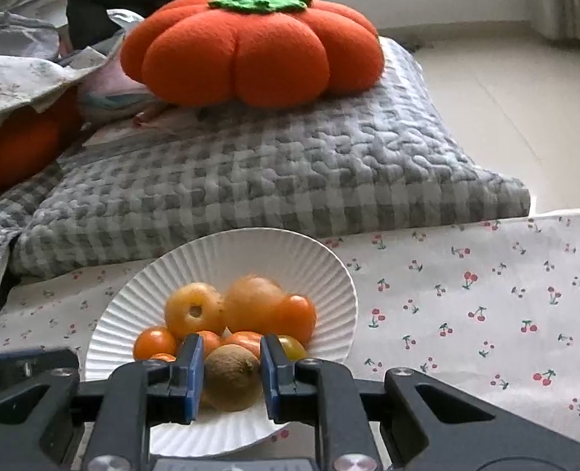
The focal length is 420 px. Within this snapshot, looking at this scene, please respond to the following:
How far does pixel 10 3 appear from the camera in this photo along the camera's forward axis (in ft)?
3.450

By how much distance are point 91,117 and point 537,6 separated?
2.213 meters

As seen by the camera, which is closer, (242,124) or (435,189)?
(435,189)

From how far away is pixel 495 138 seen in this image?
47.35 inches

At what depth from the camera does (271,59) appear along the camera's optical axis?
1.452 ft

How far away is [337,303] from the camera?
0.954ft

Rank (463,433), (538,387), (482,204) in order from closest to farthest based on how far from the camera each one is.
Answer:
(463,433)
(538,387)
(482,204)

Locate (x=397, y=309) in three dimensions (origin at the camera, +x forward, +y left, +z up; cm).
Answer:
(32.6, -8.7, -5.9)

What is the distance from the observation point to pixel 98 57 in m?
0.751

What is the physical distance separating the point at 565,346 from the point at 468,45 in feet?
6.895

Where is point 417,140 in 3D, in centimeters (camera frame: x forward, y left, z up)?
(40.6, -13.2, 9.7)

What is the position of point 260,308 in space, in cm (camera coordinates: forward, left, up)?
(29.3, 2.1, -5.2)

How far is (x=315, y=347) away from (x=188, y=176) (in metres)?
0.252

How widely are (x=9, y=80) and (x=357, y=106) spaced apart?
21.79 inches

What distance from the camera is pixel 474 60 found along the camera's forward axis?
1.725 metres

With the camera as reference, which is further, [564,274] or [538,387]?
[564,274]

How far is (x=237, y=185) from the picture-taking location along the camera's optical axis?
420 mm

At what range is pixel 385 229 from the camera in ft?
1.293

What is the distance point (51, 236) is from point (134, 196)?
125 millimetres

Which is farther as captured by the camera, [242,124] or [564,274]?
[242,124]

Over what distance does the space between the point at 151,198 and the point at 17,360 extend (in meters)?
0.302

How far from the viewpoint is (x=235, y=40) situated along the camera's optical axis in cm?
45.5

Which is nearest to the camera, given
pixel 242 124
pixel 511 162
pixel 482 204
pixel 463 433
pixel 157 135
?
pixel 463 433
